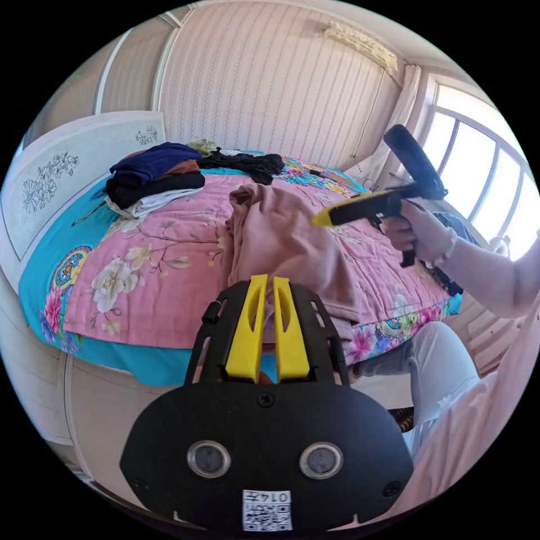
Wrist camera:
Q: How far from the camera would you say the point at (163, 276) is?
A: 0.272 meters.
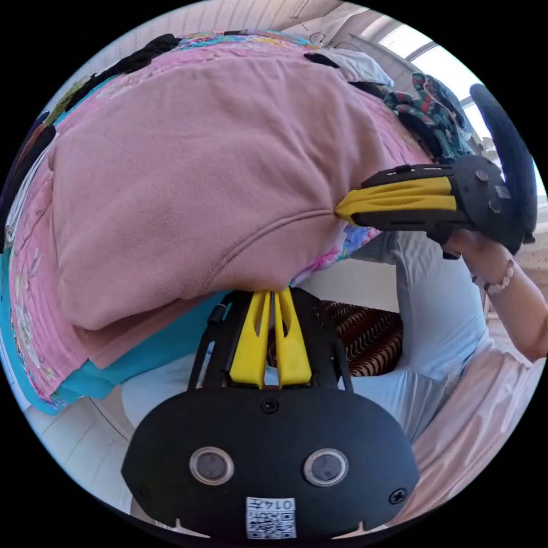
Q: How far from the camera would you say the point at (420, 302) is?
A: 0.272 meters.
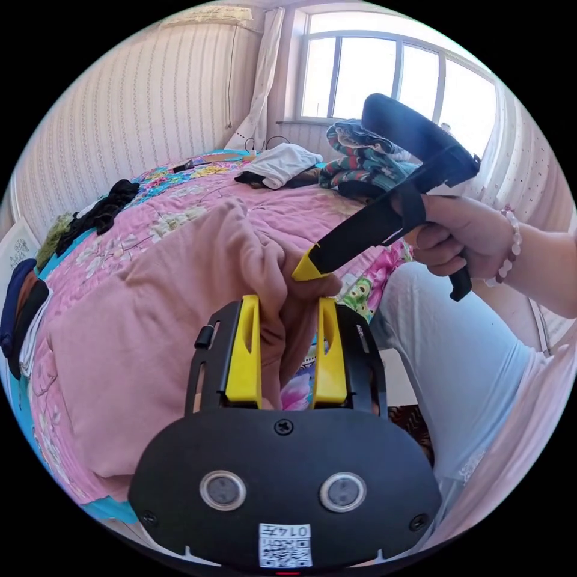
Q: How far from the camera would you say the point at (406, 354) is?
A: 0.270 meters.
